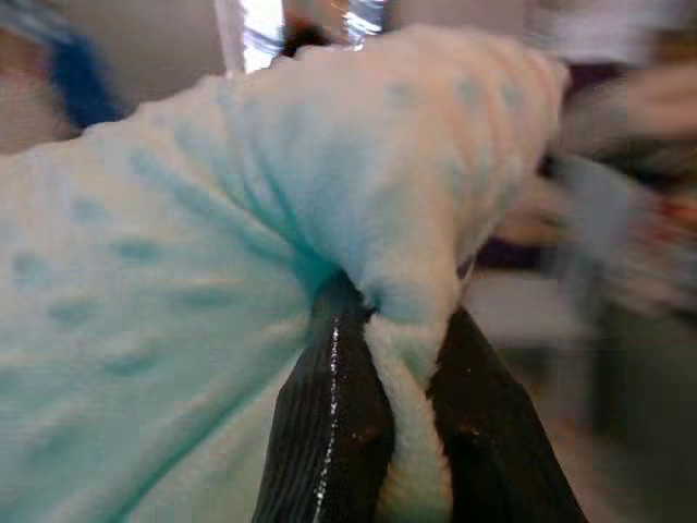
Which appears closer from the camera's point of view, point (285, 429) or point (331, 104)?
point (285, 429)

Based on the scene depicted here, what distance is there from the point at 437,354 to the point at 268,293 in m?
0.05

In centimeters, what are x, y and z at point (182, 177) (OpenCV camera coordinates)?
(-4.2, -2.0, 11.1)

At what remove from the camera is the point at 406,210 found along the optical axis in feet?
0.24

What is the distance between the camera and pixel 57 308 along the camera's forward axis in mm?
96

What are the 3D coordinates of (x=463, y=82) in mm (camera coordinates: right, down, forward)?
(28, -43, 107)

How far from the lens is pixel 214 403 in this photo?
0.299 ft

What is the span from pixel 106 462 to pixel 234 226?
5.5 centimetres

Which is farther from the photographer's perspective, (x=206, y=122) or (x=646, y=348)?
(x=646, y=348)

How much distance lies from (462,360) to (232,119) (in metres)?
0.08

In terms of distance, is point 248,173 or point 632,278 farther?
point 632,278

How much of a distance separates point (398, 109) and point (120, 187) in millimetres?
74

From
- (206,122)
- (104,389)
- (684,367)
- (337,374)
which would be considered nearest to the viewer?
(337,374)

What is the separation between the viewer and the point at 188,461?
8.6cm

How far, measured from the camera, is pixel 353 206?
8.0 centimetres

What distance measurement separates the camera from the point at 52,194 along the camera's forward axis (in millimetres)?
115

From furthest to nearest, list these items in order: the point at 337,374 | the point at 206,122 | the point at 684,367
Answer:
the point at 684,367 → the point at 206,122 → the point at 337,374

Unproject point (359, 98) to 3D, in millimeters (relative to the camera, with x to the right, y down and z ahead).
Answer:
(2, -33, 91)

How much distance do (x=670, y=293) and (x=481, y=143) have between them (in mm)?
948

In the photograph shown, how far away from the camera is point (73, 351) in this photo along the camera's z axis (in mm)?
92

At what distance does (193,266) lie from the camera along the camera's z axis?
4.05 inches

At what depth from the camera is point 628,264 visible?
2.845ft
